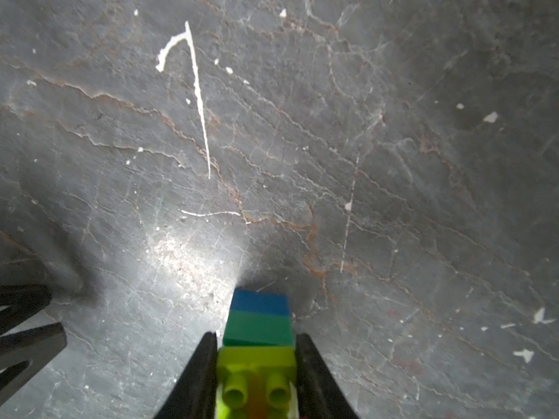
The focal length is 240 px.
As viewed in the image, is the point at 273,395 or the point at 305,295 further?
the point at 305,295

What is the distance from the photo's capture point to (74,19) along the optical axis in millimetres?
101

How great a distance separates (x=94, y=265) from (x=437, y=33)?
20.3 centimetres

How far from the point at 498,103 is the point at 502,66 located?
0.049 ft

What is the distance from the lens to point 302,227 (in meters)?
0.12

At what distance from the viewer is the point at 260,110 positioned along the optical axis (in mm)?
113

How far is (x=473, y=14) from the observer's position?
111mm

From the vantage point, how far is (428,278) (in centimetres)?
13.4

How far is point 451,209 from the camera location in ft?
0.42

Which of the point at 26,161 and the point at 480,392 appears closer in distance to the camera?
the point at 26,161

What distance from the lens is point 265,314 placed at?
0.382ft

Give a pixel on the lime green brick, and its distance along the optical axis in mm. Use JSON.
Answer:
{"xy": [256, 357], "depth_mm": 83}

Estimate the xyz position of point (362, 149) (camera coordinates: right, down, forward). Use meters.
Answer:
(0.040, -0.028, 0.119)

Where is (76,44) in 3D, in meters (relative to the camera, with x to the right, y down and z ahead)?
(-0.096, -0.073, 0.103)

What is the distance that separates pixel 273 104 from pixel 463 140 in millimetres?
93

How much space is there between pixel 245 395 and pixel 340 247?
78 mm

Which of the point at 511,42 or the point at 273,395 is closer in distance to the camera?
the point at 273,395

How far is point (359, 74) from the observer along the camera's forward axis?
0.370ft
